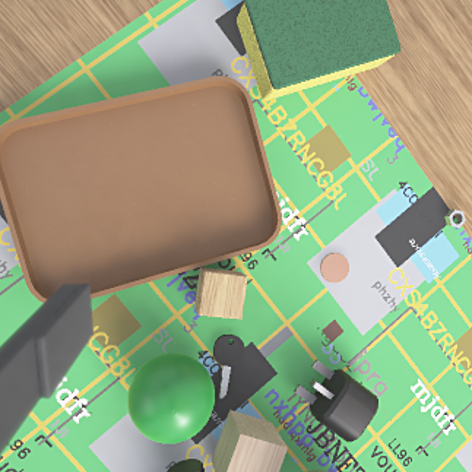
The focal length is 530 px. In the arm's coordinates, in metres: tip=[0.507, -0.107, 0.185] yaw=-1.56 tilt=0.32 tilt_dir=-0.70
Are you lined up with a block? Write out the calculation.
Block: at (249, 456)
Spot straight below the gripper: (197, 250)
Gap right in the image ≈ 0.030 m
Gap up in the image ≈ -0.132 m
Image right, in the arm's axes = (cos(yaw), sin(yaw)) = (cos(-1.56), sin(-1.56)) = (0.011, -1.000)
Image up, in the arm's axes = (-sin(yaw), cos(yaw)) = (1.000, 0.011)
Move = gap right · image right + gap up · image up = 0.030 · (0.011, -1.000) + (-0.132) · (1.000, 0.011) = (-0.132, -0.031) m
Target = tip + move = (0.507, -0.107) + (-0.132, -0.031) = (0.375, -0.138) m
Length of the move = √((-0.132)² + (-0.031)²) = 0.136 m
Lined up (within 0.02 m)? 0.136 ≥ 0.02, so no
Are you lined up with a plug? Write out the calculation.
Plug: at (341, 402)
Spot straight below the gripper: (197, 250)
Gap right in the image ≈ 0.095 m
Gap up in the image ≈ -0.104 m
Image right, in the arm's axes = (cos(yaw), sin(yaw)) = (cos(-1.56), sin(-1.56)) = (0.011, -1.000)
Image up, in the arm's axes = (-sin(yaw), cos(yaw)) = (1.000, 0.011)
Move = gap right · image right + gap up · image up = 0.095 · (0.011, -1.000) + (-0.104) · (1.000, 0.011) = (-0.103, -0.096) m
Target = tip + move = (0.507, -0.107) + (-0.103, -0.096) = (0.404, -0.203) m
Length of the move = √((-0.103)² + (-0.096)²) = 0.141 m
Lined up (within 0.02 m)? 0.141 ≥ 0.02, so no
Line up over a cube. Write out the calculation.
Cube: at (221, 292)
Spot straight below the gripper: (197, 250)
Gap right in the image ≈ 0.013 m
Gap up in the image ≈ -0.027 m
Image right, in the arm's axes = (cos(yaw), sin(yaw)) = (cos(-1.56), sin(-1.56)) = (0.011, -1.000)
Image up, in the arm's axes = (-sin(yaw), cos(yaw)) = (1.000, 0.011)
Move = gap right · image right + gap up · image up = 0.013 · (0.011, -1.000) + (-0.027) · (1.000, 0.011) = (-0.027, -0.013) m
Target = tip + move = (0.507, -0.107) + (-0.027, -0.013) = (0.480, -0.120) m
Length of the move = √((-0.027)² + (-0.013)²) = 0.030 m
Lined up already (within 0.02 m)? 0.030 ≥ 0.02, so no
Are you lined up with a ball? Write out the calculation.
Ball: at (171, 398)
Spot straight below the gripper: (197, 250)
Gap right in the image ≈ -0.021 m
Gap up in the image ≈ -0.087 m
Image right, in the arm's axes = (cos(yaw), sin(yaw)) = (cos(-1.56), sin(-1.56)) = (0.011, -1.000)
Image up, in the arm's axes = (-sin(yaw), cos(yaw)) = (1.000, 0.011)
Move = gap right · image right + gap up · image up = -0.021 · (0.011, -1.000) + (-0.087) · (1.000, 0.011) = (-0.087, 0.020) m
Target = tip + move = (0.507, -0.107) + (-0.087, 0.020) = (0.420, -0.087) m
Length of the move = √((-0.087)² + 0.020²) = 0.089 m
Lined up (within 0.02 m)? 0.089 ≥ 0.02, so no
